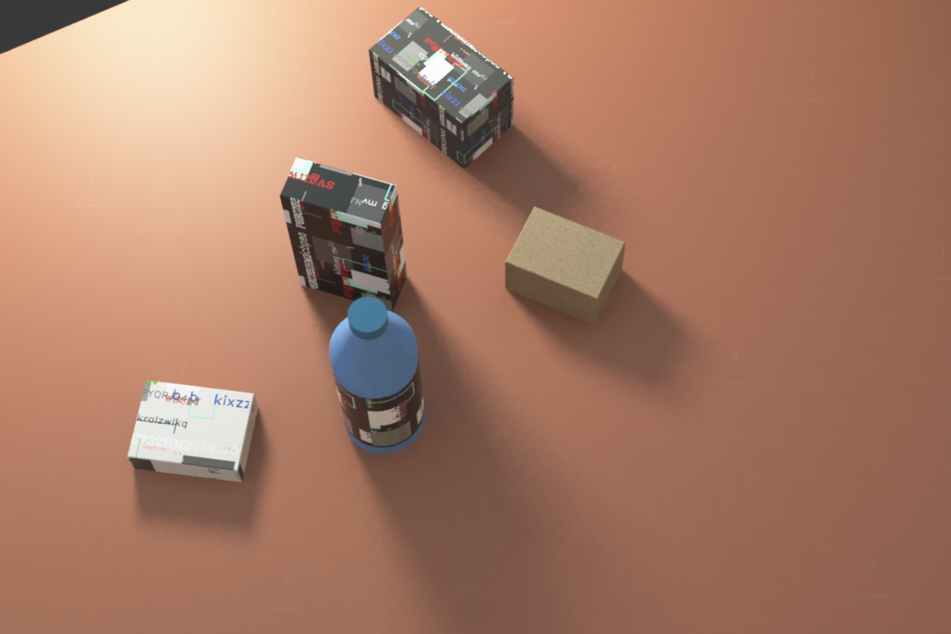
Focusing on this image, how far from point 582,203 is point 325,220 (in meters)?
0.273

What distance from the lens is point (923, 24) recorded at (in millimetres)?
1641

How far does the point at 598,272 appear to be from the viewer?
4.830 ft

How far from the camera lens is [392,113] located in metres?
1.607

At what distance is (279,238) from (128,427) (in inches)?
8.62

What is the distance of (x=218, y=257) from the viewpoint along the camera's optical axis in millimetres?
1543

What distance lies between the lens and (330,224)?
1403mm

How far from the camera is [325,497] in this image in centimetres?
144.0

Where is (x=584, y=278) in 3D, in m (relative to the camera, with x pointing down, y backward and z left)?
(-0.033, -1.470, -0.093)

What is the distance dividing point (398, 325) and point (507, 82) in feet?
0.991

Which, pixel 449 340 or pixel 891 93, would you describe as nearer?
pixel 449 340

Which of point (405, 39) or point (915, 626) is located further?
point (405, 39)

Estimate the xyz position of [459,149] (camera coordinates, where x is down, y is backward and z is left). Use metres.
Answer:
(-0.151, -1.554, 0.014)

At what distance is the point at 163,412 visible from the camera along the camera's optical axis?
4.746 ft

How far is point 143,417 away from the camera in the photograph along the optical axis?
1445 mm

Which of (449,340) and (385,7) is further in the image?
(385,7)

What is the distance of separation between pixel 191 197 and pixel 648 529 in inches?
20.24

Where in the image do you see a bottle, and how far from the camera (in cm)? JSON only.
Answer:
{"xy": [377, 377], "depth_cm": 132.8}
